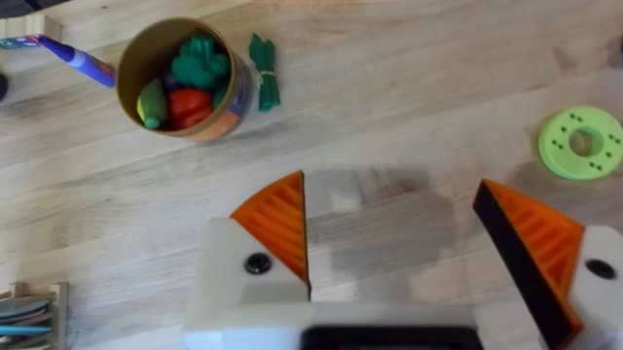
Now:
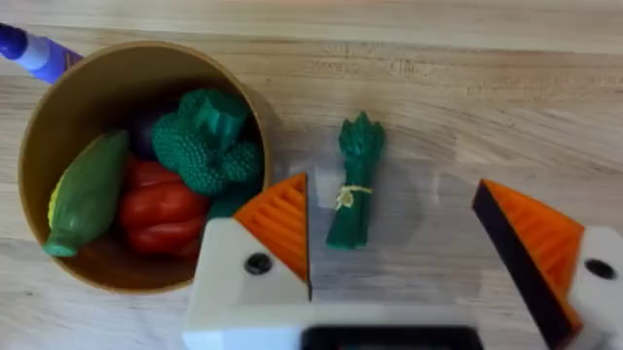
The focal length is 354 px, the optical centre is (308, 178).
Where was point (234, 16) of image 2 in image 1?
[174, 13]
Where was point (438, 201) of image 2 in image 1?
[314, 70]
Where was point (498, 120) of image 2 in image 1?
[332, 16]
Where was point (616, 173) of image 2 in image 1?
[402, 21]
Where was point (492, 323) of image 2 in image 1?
[363, 122]
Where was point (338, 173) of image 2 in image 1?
[256, 75]
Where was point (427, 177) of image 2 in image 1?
[304, 59]
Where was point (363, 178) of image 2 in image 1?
[266, 67]
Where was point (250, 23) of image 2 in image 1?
[184, 14]
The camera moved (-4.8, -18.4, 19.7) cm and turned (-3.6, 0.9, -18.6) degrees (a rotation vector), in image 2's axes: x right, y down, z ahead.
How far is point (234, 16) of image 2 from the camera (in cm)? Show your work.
In image 1: (174, 13)
Lens distortion: small
Corrected for the turn = (174, 13) rotated by (3.6, -0.9, 18.6) degrees = (229, -53)
Disparity in y = -53 - 16 = -69 px
Pixels from centre = -53 - 178 = -231 px
Depth = (focal length * move down - pixels from centre * move ahead) / disparity = (354 * (-18.4) - (-231) * 19.7) / (-69) = (-6513.6 - (-4550.7)) / (-69) = -1962.9 / (-69) = 28.4 cm
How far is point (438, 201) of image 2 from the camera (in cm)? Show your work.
In image 1: (314, 70)
Lens distortion: small
Corrected for the turn = (314, 70) rotated by (3.6, -0.9, 18.6) degrees = (347, 53)
Disparity in y = 53 - 201 = -148 px
Pixels from centre = 53 - 178 = -125 px
Depth = (focal length * move down - pixels from centre * move ahead) / disparity = (354 * (-18.4) - (-125) * 19.7) / (-148) = (-6513.6 - (-2462.5)) / (-148) = -4051.1 / (-148) = 27.4 cm
